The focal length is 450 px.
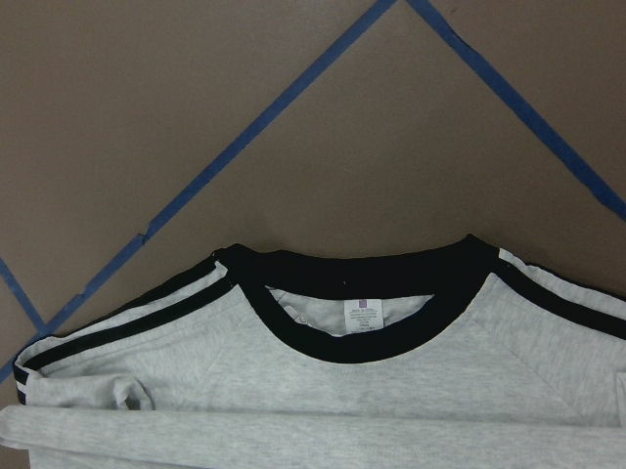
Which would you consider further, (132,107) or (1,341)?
(1,341)

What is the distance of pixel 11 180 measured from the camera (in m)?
0.395

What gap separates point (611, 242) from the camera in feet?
0.892

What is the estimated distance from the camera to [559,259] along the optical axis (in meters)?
0.280

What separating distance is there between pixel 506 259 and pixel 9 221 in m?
0.404

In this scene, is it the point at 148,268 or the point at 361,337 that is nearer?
the point at 361,337

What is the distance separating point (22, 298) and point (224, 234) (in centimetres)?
19.9

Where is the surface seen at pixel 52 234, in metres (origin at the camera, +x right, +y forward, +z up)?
(-0.222, 0.382, -0.001)

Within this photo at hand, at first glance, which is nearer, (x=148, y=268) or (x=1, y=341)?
(x=148, y=268)

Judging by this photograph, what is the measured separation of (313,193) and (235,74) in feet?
0.360

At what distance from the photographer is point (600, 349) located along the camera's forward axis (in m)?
0.271

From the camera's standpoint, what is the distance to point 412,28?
30.5 cm

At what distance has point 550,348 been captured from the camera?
0.913 feet

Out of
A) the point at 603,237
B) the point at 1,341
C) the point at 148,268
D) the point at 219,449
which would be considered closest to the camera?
the point at 603,237

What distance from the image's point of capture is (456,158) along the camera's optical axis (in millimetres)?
297

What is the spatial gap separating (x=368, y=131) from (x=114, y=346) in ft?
0.846

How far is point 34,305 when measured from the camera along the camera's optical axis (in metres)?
0.386

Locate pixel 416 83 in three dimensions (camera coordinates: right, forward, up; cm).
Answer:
(6.8, 30.4, 10.1)

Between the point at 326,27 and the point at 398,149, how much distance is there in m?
0.103

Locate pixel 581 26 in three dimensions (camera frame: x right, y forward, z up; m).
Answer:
(0.165, 0.278, 0.128)

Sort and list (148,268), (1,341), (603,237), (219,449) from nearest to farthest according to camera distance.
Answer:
(603,237), (219,449), (148,268), (1,341)

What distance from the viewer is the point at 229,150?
13.32 inches

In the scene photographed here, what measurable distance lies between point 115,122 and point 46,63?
92 millimetres
